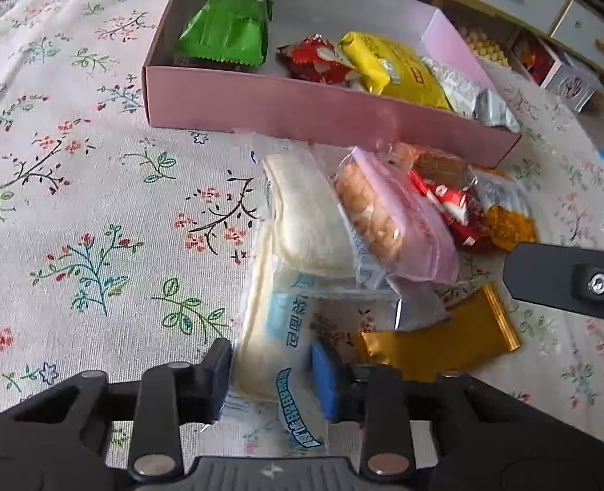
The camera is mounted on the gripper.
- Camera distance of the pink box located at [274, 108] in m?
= 0.212
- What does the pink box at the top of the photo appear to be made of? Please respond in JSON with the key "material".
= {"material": "cardboard"}
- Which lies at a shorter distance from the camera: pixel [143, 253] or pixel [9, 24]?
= pixel [143, 253]
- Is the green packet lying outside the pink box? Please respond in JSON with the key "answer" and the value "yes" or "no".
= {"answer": "no"}
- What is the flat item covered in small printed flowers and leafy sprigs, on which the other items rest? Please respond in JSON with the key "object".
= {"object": "tablecloth"}
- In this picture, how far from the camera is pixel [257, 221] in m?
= 0.196
